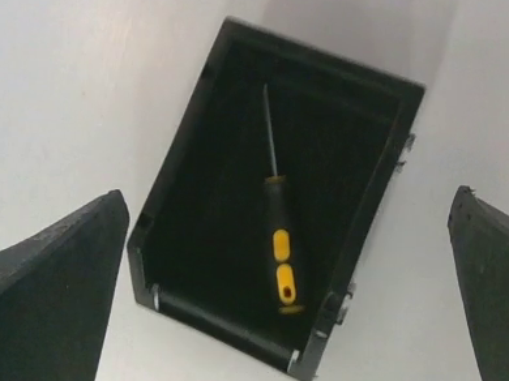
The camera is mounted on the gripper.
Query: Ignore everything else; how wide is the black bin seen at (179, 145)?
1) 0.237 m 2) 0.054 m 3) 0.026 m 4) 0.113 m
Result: 4) 0.113 m
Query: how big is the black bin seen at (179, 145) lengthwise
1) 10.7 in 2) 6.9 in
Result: 2) 6.9 in
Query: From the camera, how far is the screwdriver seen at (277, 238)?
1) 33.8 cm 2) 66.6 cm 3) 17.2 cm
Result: 1) 33.8 cm
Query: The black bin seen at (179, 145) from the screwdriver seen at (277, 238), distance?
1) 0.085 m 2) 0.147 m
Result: 1) 0.085 m
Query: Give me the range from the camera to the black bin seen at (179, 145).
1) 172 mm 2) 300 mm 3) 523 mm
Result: 2) 300 mm
